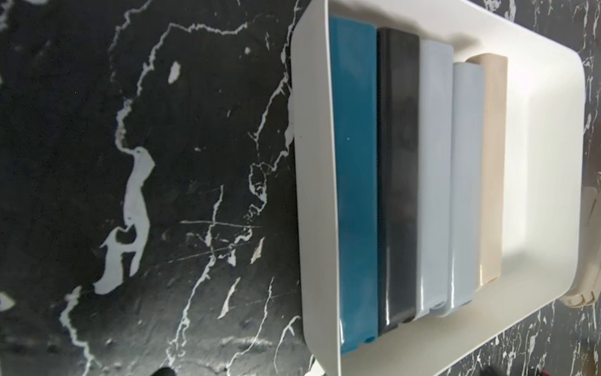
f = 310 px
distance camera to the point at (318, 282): 13.2cm
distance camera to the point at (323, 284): 12.7cm
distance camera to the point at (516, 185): 26.0cm
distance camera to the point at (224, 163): 14.0cm
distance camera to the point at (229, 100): 14.1cm
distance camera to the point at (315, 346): 14.1cm
